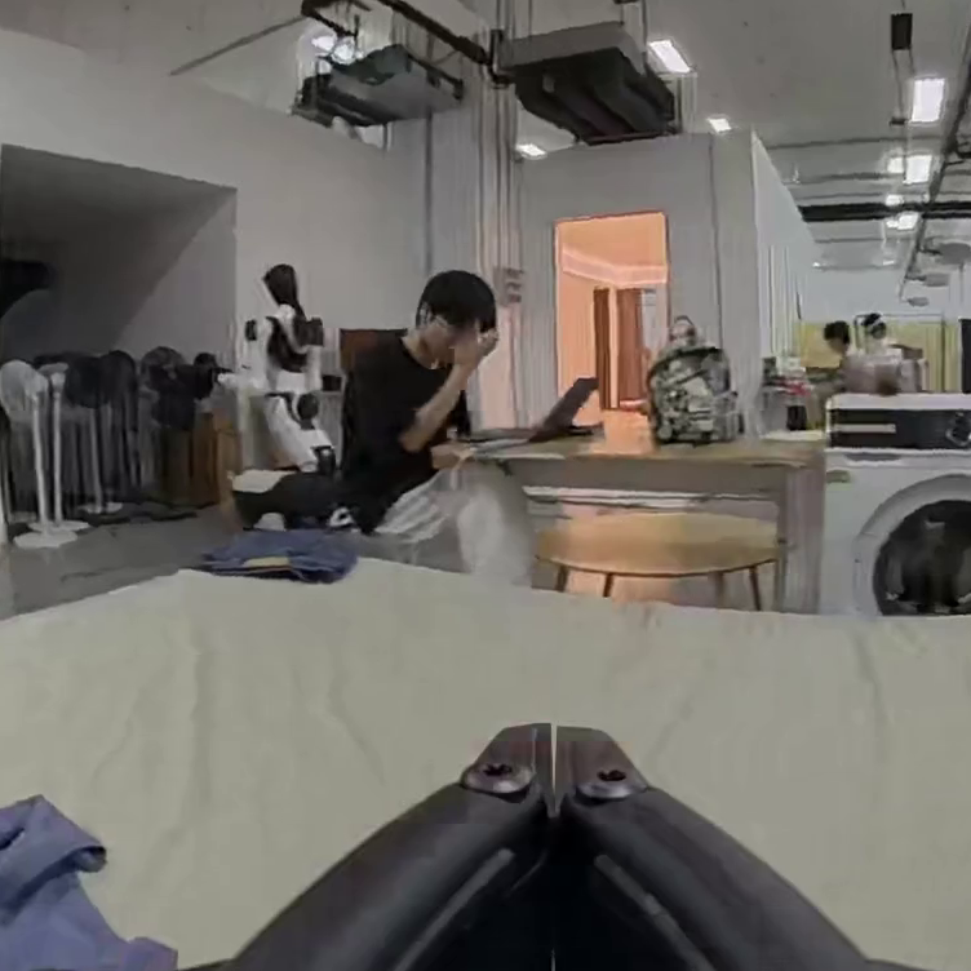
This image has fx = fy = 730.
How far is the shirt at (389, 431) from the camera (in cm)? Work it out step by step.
True span ≈ 52.6 cm
Endpoints: (377, 525), (401, 340)
Span in pixels = √((401 - 377)² + (525 - 340)²) = 187 px
Distance from the camera = focal length × true span / span in pixels = 730 × 52.6 / 187 = 205.3 cm
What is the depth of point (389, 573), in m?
1.262
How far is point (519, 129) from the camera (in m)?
7.059
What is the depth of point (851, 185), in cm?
841.5
